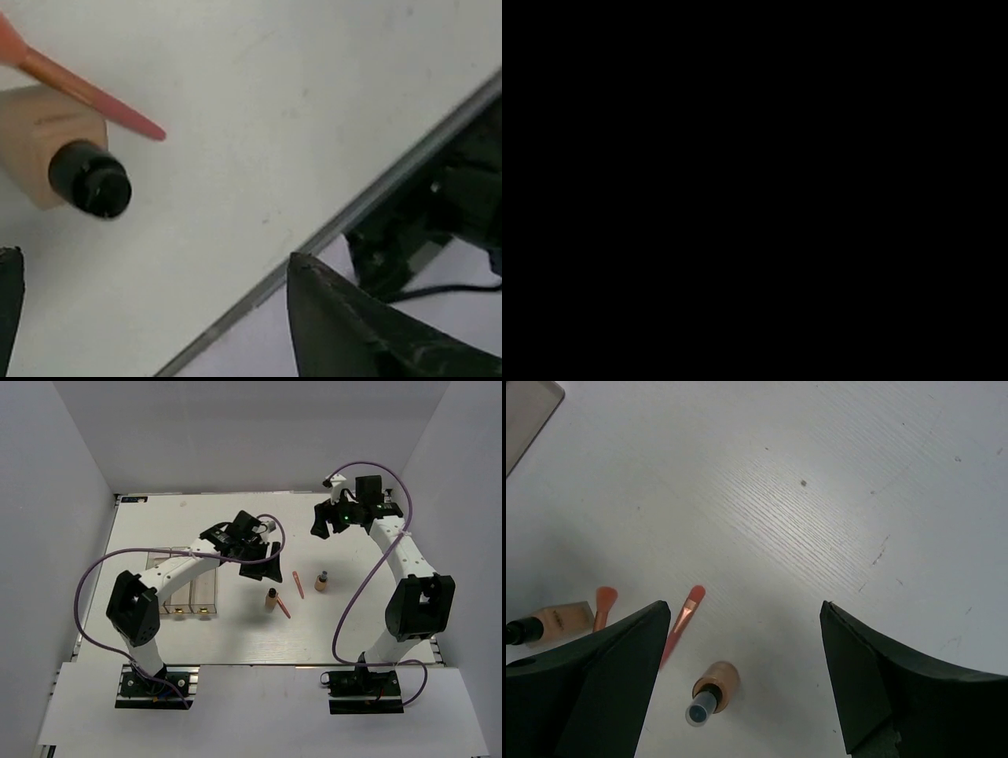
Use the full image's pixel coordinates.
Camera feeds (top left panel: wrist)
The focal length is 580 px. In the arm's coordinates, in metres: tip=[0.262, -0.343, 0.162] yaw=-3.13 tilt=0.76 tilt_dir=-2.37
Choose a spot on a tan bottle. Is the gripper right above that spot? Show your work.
Tan bottle: at (41, 134)
Where the gripper would land: (41, 177)
Error right in the image ~ 0.004 m
Error up in the image ~ 0.014 m
Image right, in the arm's axes = (cos(yaw), sin(yaw)) = (cos(-3.13), sin(-3.13)) = (-1.000, -0.012)
Image up, in the arm's axes = (-sin(yaw), cos(yaw)) = (0.012, -1.000)
Move = error right * image right + error up * image up = 0.004 * (-1.000, -0.012) + 0.014 * (0.012, -1.000) = (-0.004, -0.014) m
New position = tip + move = (0.262, -0.343) + (-0.004, -0.014) = (0.258, -0.357) m
Distance to move = sqrt((-0.004)**2 + (-0.014)**2) = 0.015 m
Lined up (within 0.02 m)? 0.015 < 0.02, so yes
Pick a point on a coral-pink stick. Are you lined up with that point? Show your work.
Coral-pink stick: at (56, 75)
Where the gripper would land: (41, 177)
Error right in the image ~ 0.033 m
Error up in the image ~ 0.024 m
Image right, in the arm's axes = (cos(yaw), sin(yaw)) = (cos(-3.13), sin(-3.13)) = (-1.000, -0.012)
Image up, in the arm's axes = (-sin(yaw), cos(yaw)) = (0.012, -1.000)
Move = error right * image right + error up * image up = 0.033 * (-1.000, -0.012) + 0.024 * (0.012, -1.000) = (-0.033, -0.024) m
New position = tip + move = (0.262, -0.343) + (-0.033, -0.024) = (0.229, -0.367) m
Distance to move = sqrt((-0.033)**2 + (-0.024)**2) = 0.041 m
Lined up (within 0.02 m)? 0.041 >= 0.02, so no
